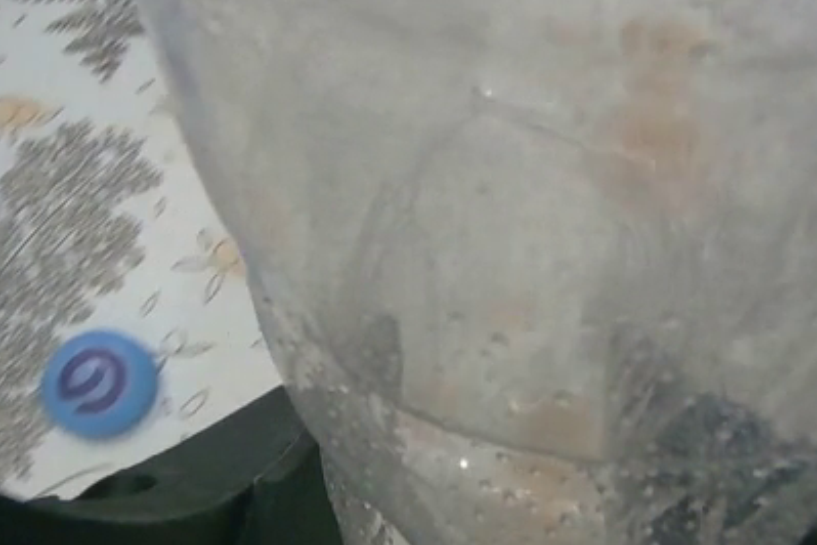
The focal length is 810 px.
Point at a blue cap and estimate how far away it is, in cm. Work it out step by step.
Position in the image: (99, 382)
Opposite edges: (41, 384), (156, 384)
Apparent span = 156 − 41 = 115 px
True span ≈ 3.2 cm
Distance from the camera = focal length × true span ÷ apparent span = 810 × 3.2 ÷ 115 = 22.5 cm
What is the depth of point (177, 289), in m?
0.252
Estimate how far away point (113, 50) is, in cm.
28.1
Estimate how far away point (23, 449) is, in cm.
23.2
